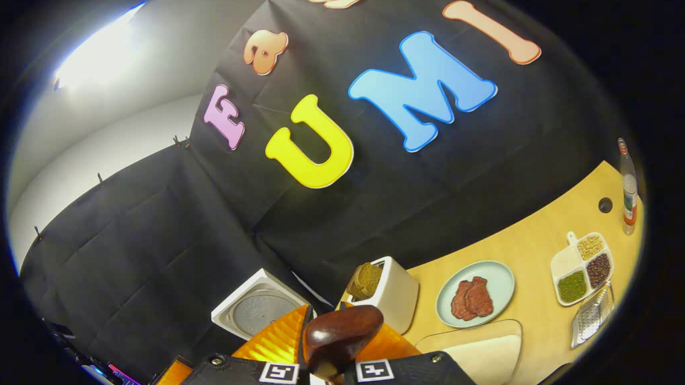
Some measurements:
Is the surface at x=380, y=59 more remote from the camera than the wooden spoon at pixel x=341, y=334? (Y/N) Y
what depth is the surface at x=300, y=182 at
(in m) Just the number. 0.74
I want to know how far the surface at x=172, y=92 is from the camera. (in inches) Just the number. 65
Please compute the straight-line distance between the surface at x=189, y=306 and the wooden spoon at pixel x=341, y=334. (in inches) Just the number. 52
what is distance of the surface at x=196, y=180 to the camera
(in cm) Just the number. 88
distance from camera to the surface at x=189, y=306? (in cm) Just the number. 81
